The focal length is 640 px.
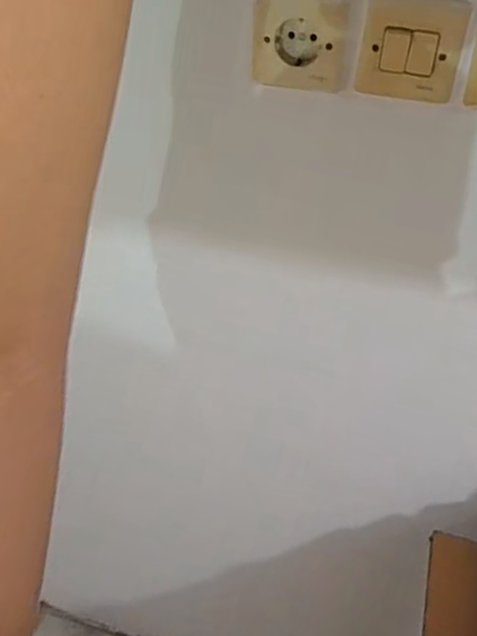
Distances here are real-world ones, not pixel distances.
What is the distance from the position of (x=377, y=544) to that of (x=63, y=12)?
1293 millimetres

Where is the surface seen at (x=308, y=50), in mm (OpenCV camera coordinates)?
(59, -227, 528)

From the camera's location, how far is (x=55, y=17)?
0.511 feet

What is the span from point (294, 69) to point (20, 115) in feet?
1.373

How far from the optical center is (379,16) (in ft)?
1.580

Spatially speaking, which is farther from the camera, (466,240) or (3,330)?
(466,240)

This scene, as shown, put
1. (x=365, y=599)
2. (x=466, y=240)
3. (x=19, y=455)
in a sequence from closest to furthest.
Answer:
(x=19, y=455)
(x=466, y=240)
(x=365, y=599)

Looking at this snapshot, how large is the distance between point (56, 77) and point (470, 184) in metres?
0.474

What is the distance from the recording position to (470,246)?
592 millimetres

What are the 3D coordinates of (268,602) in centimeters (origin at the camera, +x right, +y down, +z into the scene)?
(6.5, 60.1, 137.8)

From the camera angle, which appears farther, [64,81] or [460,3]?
[460,3]

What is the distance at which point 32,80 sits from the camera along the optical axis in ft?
0.514

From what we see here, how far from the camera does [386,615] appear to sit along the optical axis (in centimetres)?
127.0

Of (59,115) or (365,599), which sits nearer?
(59,115)

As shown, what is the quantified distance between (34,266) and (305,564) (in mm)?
1302

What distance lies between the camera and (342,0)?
48.2 cm

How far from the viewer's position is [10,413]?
0.182 meters

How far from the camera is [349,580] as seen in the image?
1.309m

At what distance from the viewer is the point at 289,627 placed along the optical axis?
4.468ft

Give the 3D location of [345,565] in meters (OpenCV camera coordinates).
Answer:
(0.218, 0.501, 1.315)

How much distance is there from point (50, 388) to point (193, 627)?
1365 mm

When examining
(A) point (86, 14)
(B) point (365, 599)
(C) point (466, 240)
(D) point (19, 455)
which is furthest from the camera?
(B) point (365, 599)

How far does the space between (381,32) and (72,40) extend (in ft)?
1.288
